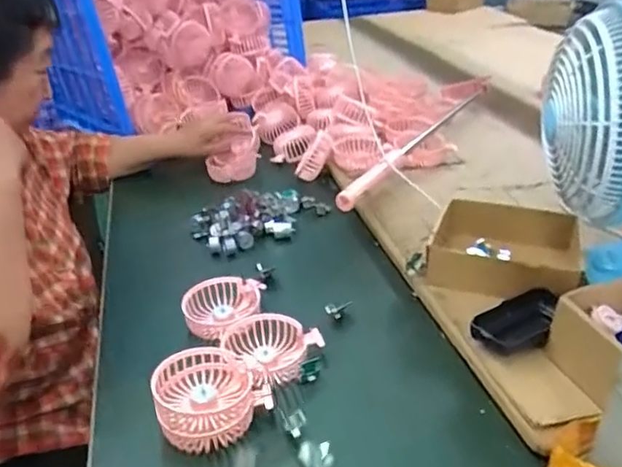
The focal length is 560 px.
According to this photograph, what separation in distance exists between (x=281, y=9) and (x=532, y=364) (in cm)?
106.1

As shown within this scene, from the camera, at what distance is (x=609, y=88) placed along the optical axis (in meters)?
0.48

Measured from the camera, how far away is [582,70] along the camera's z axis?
516 millimetres

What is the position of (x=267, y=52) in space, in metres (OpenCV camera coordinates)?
(-0.096, -0.396, 1.240)

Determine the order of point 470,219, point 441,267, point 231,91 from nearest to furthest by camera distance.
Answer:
point 441,267, point 470,219, point 231,91

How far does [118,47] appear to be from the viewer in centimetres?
112.8

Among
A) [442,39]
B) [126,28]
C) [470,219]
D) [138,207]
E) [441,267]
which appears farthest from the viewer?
[442,39]

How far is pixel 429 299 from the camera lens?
0.65m

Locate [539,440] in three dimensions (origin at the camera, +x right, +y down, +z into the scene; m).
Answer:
(0.191, 0.173, 0.473)

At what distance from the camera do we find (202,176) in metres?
1.01

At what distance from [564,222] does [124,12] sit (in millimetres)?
868

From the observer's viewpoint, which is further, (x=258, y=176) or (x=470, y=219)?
(x=258, y=176)

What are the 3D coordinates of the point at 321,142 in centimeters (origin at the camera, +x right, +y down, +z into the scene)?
(1.8, -15.3, 95.2)

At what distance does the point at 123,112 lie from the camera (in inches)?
44.10

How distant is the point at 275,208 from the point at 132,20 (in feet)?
1.81

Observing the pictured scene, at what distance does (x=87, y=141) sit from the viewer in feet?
3.27

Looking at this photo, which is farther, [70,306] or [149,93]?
[149,93]

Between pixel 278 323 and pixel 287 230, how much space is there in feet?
0.73

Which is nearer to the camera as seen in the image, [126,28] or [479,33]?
[126,28]

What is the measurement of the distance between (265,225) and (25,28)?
1.300 feet

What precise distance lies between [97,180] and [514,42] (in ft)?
3.71

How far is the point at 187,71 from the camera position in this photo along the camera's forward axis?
3.840ft

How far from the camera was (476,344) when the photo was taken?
57.3cm
